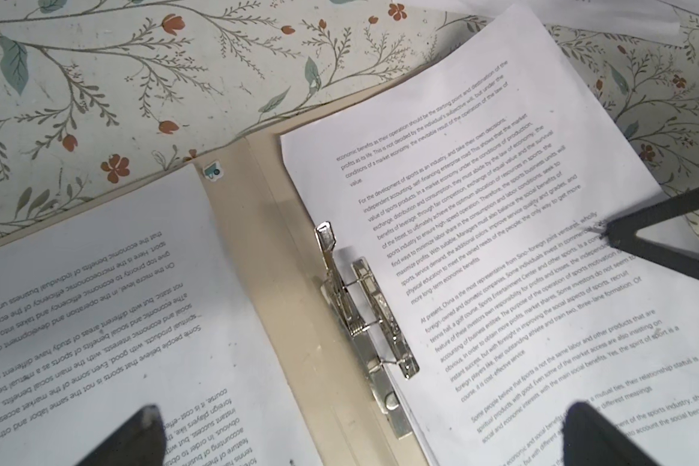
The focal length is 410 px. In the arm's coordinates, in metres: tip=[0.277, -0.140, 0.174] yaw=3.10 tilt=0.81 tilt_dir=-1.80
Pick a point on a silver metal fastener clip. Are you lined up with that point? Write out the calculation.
Silver metal fastener clip: pixel (369, 310)
Where the gripper would land if it went straight down: (307, 378)
Offset right in the image ~ 0.038 m
Offset up in the image ~ 0.037 m
Image right, in the arm's axes = (cos(yaw), sin(yaw)) = (cos(3.10), sin(3.10)) = (-0.999, 0.042)
Image up, in the arm's axes = (-sin(yaw), cos(yaw)) = (-0.042, -0.999)
Move = offset right * image right + offset up * image up = 0.038 * (-0.999, 0.042) + 0.037 * (-0.042, -0.999) = (-0.040, -0.035) m
Target = tip + move = (0.277, -0.140) + (-0.040, -0.035) = (0.237, -0.175) m
Length of the move = sqrt((-0.040)**2 + (-0.035)**2) = 0.053 m
Lined up (within 0.02 m)? 0.053 >= 0.02, so no
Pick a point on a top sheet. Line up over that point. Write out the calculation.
Top sheet: pixel (504, 241)
Where the gripper would land if it went straight down: (307, 378)
Offset right in the image ~ 0.139 m
Offset up in the image ~ 0.084 m
Image right, in the arm's axes = (cos(yaw), sin(yaw)) = (cos(3.10), sin(3.10)) = (-0.999, 0.042)
Image up, in the arm's axes = (-sin(yaw), cos(yaw)) = (-0.042, -0.999)
Move = offset right * image right + offset up * image up = 0.139 * (-0.999, 0.042) + 0.084 * (-0.042, -0.999) = (-0.142, -0.078) m
Target = tip + move = (0.277, -0.140) + (-0.142, -0.078) = (0.135, -0.218) m
Length of the move = sqrt((-0.142)**2 + (-0.078)**2) = 0.162 m
Lined up before moving (within 0.02 m)? 0.162 >= 0.02, so no
